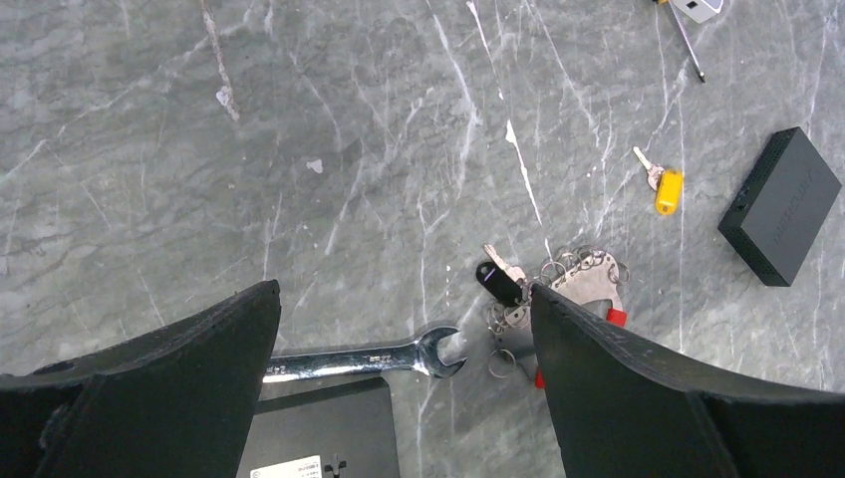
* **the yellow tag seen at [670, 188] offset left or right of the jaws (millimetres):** right by 261
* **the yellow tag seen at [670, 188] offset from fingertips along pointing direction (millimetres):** 244
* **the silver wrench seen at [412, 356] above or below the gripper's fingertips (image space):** below
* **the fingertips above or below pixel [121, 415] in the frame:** above
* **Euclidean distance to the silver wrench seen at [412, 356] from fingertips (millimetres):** 208
